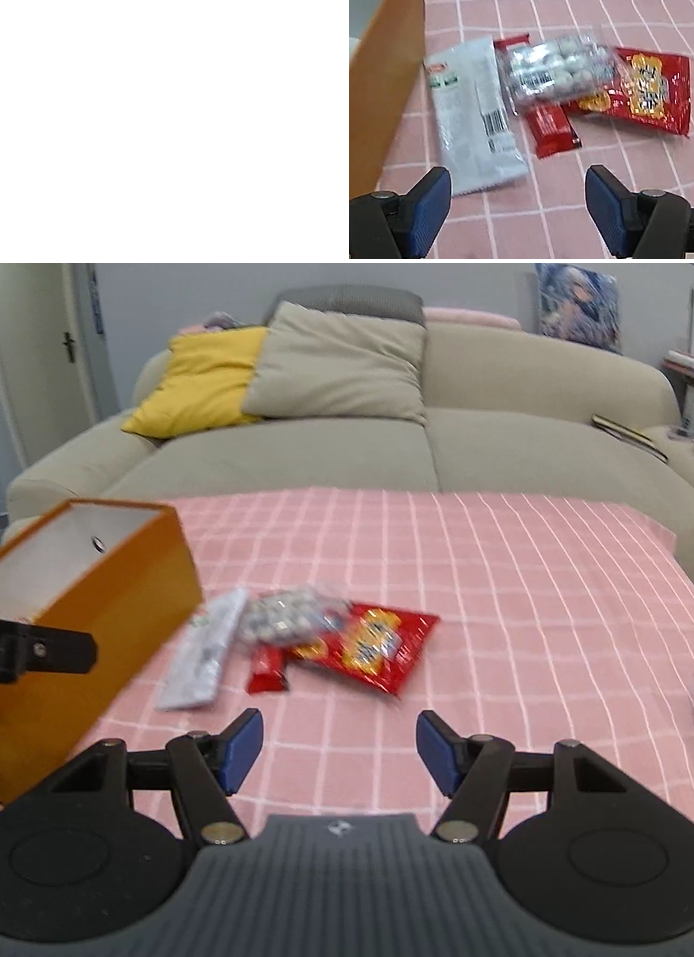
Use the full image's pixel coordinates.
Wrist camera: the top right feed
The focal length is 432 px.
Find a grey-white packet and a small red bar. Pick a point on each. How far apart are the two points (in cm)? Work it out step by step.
Grey-white packet: at (474, 121), depth: about 31.7 cm
Small red bar: at (552, 132), depth: about 32.7 cm
Gap in the image plane: about 5.9 cm
Depth gap = 32.7 - 31.7 = 1.0 cm
Total distance = sqrt(gap in the image plane^2 + depth gap^2) = sqrt(5.9^2 + 1.0^2) = 6.0 cm
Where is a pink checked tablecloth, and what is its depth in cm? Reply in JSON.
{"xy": [688, 10], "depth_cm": 46.7}
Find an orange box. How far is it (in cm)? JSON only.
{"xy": [377, 91], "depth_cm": 26.4}
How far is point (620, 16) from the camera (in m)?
0.446
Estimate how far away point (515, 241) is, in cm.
27.8
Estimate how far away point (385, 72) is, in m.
0.274
